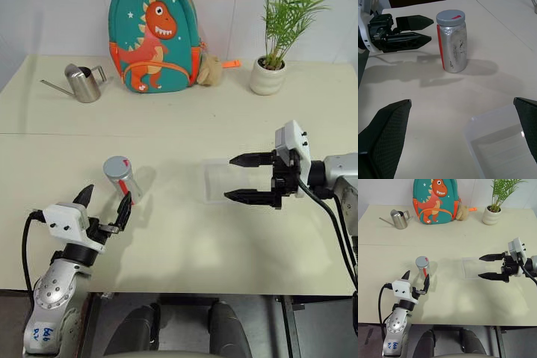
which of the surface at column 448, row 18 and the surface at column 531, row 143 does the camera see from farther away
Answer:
The surface at column 448, row 18
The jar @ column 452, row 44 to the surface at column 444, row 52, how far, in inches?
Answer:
1.0 in
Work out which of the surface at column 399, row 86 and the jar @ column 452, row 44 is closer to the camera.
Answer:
The jar @ column 452, row 44
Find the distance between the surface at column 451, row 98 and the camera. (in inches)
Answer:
11.4 in
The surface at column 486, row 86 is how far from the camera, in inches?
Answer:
11.7 in
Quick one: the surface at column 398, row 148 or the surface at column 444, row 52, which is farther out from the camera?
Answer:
The surface at column 444, row 52
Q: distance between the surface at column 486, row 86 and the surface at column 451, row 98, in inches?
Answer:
2.9 in
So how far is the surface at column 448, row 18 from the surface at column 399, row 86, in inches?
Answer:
6.7 in
